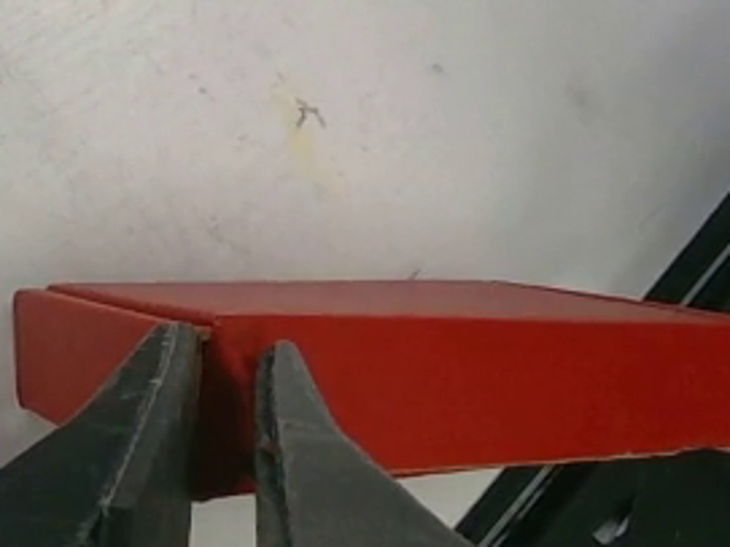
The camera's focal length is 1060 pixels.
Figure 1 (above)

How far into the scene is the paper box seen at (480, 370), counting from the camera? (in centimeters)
18.2
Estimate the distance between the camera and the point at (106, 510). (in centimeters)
8.5
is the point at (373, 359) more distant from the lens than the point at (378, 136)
No.
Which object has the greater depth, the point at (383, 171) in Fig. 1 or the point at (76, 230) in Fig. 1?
point at (383, 171) in Fig. 1
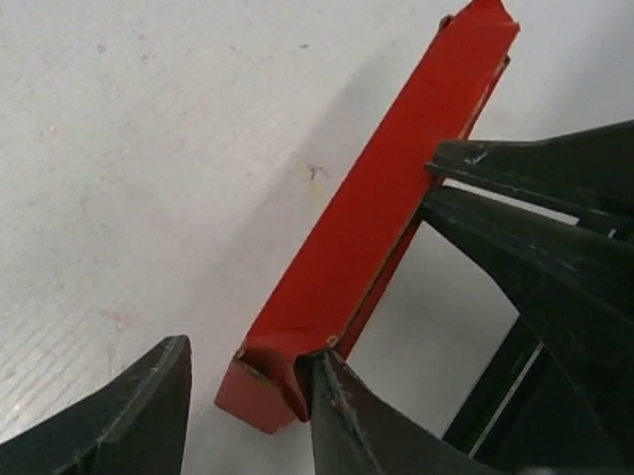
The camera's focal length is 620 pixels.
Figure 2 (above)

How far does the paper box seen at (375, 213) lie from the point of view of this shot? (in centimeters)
15.6
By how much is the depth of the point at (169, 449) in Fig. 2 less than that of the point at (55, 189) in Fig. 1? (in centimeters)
10.2
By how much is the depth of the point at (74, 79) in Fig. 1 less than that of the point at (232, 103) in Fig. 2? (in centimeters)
3.5
